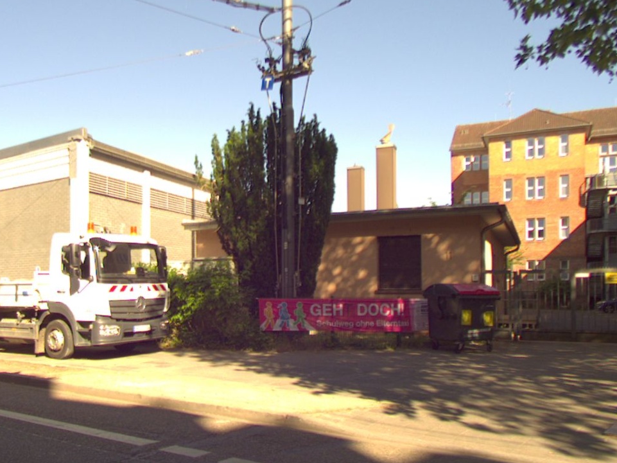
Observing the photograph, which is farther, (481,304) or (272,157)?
(272,157)

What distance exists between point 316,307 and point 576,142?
65.1 m

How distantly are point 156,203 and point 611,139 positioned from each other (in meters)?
66.9

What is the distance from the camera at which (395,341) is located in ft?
54.8

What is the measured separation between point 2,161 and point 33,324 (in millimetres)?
8862

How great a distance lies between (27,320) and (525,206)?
6676 cm

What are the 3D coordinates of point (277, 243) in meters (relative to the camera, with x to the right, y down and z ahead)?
(-0.76, 0.28, 15.11)

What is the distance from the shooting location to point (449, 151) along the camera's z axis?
8236 centimetres

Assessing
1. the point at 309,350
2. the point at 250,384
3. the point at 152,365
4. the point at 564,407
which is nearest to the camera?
the point at 564,407

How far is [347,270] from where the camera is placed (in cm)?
1868

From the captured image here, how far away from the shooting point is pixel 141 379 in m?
10.4

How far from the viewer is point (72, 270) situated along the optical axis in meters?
13.1

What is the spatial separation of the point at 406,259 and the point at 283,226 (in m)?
4.86

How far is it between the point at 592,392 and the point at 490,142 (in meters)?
68.1

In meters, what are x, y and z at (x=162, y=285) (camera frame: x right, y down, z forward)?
(-3.19, 1.14, 13.76)

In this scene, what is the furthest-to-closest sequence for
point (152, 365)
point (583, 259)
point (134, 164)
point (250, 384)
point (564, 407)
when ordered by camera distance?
point (583, 259)
point (134, 164)
point (152, 365)
point (250, 384)
point (564, 407)

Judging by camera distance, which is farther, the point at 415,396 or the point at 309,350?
the point at 309,350

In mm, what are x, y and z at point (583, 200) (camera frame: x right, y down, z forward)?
(27268, -2825, 72112)

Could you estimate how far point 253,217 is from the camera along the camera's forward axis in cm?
1495

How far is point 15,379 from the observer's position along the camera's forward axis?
10.1 metres

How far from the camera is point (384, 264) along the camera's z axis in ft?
60.5

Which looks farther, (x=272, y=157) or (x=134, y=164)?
(x=134, y=164)

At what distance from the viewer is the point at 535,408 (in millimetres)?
8636
